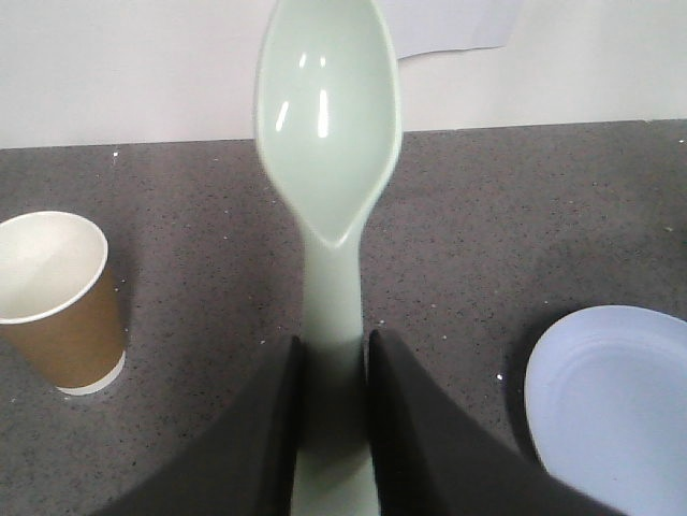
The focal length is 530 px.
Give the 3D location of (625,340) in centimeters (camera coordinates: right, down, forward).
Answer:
(26.4, 9.5, 47.8)

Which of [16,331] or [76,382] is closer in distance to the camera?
[16,331]

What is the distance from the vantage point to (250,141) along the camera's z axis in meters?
0.65

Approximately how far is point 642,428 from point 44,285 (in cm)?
48.0

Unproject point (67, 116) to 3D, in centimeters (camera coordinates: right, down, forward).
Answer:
(-29.2, -13.1, 58.8)

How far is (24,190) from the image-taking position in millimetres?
563

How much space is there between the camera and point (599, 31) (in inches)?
24.42

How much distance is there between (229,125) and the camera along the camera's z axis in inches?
24.87

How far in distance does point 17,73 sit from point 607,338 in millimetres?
626

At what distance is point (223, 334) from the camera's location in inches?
18.38

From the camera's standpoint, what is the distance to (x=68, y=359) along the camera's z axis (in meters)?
0.37

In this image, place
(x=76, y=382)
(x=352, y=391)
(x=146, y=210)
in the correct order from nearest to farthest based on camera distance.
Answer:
(x=352, y=391) < (x=76, y=382) < (x=146, y=210)

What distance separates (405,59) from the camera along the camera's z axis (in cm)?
60.4

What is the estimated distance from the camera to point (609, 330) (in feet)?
1.57

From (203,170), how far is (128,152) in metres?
0.09

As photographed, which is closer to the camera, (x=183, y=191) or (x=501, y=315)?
(x=501, y=315)

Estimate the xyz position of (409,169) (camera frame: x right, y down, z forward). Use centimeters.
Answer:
(9.4, -7.9, 63.6)

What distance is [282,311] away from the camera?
0.49m

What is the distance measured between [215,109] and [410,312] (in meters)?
0.32

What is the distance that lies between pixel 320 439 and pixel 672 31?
72.6cm

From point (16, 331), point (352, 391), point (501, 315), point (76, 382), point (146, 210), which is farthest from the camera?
point (146, 210)

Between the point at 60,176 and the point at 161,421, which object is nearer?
the point at 161,421

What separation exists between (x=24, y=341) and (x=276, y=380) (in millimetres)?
308
